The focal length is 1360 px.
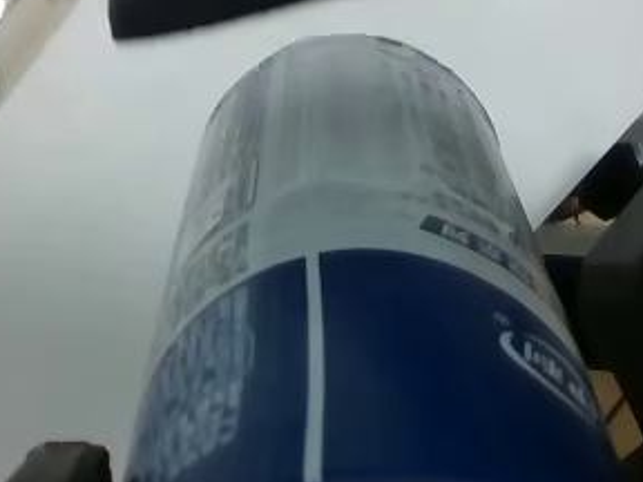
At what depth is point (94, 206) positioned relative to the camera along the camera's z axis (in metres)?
0.417

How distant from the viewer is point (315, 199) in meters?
0.136

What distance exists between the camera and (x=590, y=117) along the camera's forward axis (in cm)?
60.1

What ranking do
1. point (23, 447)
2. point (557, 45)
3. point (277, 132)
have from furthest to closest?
point (557, 45)
point (23, 447)
point (277, 132)

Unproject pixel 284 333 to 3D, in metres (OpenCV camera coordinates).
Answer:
(-0.003, 0.008, 0.111)

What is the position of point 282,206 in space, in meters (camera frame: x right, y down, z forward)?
(-0.004, -0.003, 0.136)

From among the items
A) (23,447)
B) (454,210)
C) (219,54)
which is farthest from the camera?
(219,54)

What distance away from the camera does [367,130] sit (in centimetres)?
15.4

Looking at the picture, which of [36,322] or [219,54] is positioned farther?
[219,54]

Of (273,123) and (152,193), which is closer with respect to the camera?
(273,123)

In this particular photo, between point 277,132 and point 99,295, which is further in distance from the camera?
point 99,295

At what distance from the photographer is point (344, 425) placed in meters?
0.096

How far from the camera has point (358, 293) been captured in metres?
0.115

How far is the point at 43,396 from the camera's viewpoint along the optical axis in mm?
406

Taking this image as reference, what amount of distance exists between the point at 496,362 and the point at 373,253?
0.061ft

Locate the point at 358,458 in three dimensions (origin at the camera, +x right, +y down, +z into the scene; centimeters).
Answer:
(0.2, 1.5, 9.2)

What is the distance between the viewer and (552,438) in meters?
0.103

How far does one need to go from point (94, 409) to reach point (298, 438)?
0.333 meters

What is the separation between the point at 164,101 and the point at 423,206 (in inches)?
12.17

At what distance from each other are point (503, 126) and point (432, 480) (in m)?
0.477

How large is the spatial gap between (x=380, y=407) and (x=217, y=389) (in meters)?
0.016

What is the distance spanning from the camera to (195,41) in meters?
0.443

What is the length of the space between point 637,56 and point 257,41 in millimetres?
235
